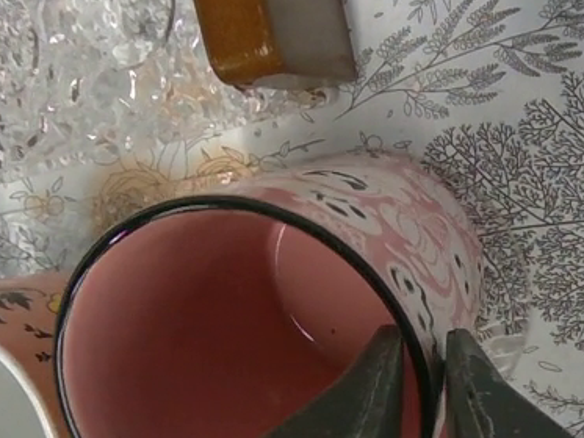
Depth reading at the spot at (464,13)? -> The camera is 23.6cm from the spot at (464,13).
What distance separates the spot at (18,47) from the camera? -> The depth is 29.2cm.
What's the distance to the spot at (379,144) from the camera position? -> The depth is 25.4cm.
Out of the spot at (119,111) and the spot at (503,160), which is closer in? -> Looks like the spot at (503,160).
